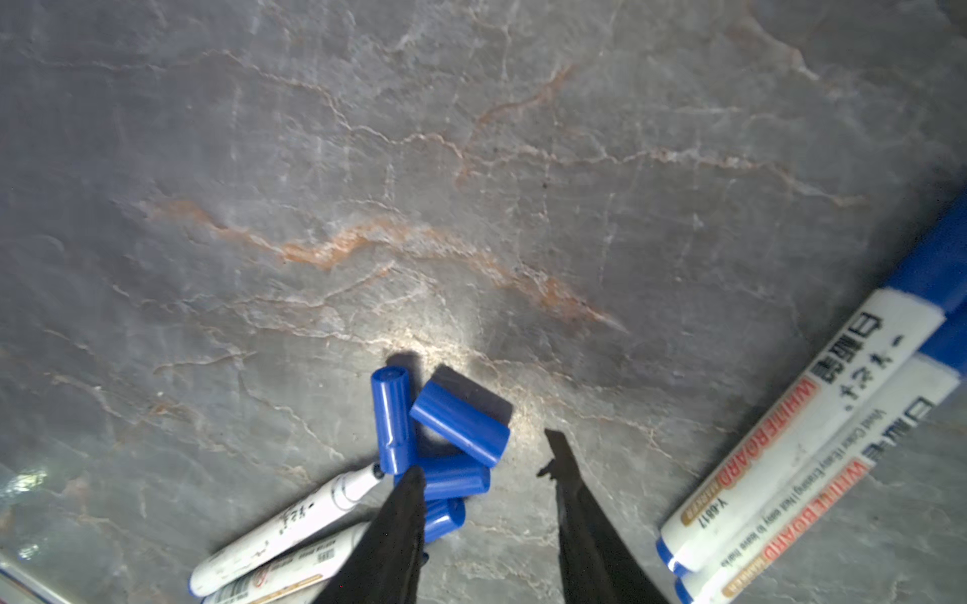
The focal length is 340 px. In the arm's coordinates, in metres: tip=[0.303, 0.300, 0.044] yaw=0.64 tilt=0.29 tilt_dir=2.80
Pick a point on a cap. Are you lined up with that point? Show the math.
Cap: at (455, 478)
Where the gripper would land: (496, 434)
Gap right in the image ≈ -0.015 m
Gap up in the image ≈ -0.018 m
Image right, in the arm's axes = (cos(yaw), sin(yaw)) = (cos(0.64), sin(0.64)) = (0.802, 0.597)
Image up, in the arm's axes = (-sin(yaw), cos(yaw)) = (-0.597, 0.802)
Move = gap right * image right + gap up * image up = -0.015 * (0.802, 0.597) + (-0.018) * (-0.597, 0.802) = (-0.001, -0.023) m
Target = tip + move = (0.303, 0.300) + (-0.001, -0.023) = (0.302, 0.277) m
Length of the move = sqrt((-0.001)^2 + (-0.023)^2) = 0.023 m
Lined up (within 0.02 m)? 0.023 >= 0.02, so no
